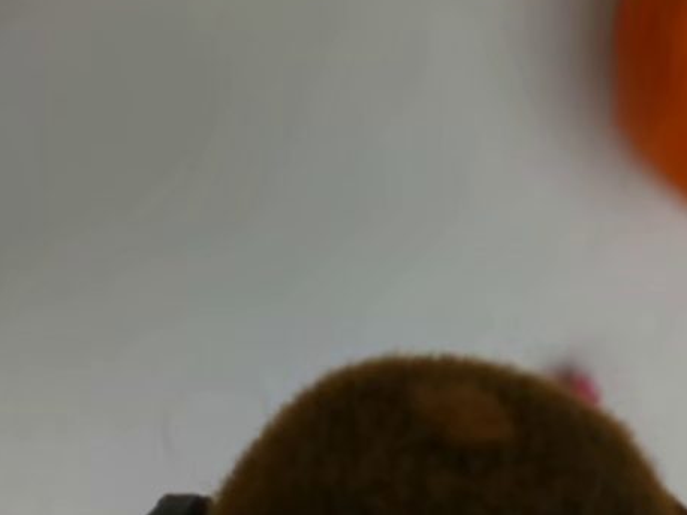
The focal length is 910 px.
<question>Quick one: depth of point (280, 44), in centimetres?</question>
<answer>approximately 18.2 cm</answer>
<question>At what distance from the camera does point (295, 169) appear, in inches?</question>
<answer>approximately 7.6 in</answer>
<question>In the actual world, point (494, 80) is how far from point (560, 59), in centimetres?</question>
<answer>approximately 1.5 cm</answer>
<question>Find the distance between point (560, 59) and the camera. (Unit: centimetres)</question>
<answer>approximately 19.8 cm</answer>
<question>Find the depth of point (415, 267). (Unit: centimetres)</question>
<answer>approximately 20.8 cm</answer>
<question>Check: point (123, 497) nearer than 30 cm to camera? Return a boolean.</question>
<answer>true</answer>
